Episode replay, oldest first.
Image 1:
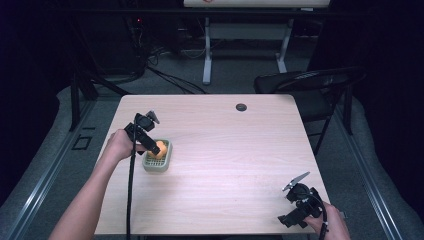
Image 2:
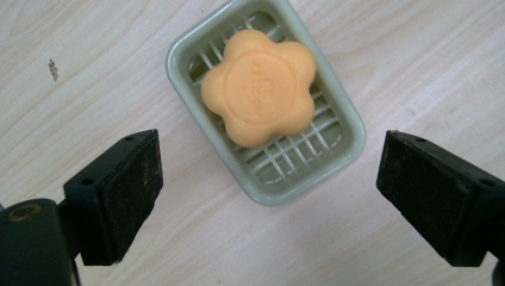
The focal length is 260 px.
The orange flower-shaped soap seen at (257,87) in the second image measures 5.9 centimetres across.
